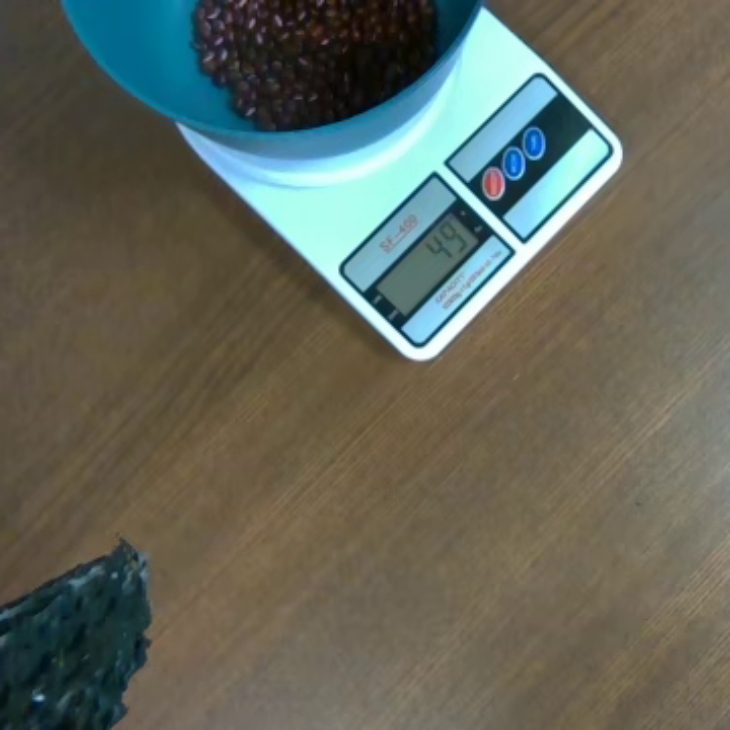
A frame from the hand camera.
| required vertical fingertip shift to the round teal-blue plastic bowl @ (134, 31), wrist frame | up 7.8 cm |
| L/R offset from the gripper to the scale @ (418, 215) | left 2.2 cm |
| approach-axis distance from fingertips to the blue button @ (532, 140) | 27.0 cm |
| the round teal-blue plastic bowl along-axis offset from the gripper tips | 23.2 cm |
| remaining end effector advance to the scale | 24.7 cm |
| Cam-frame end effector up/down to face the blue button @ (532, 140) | up |
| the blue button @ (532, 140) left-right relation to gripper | right |
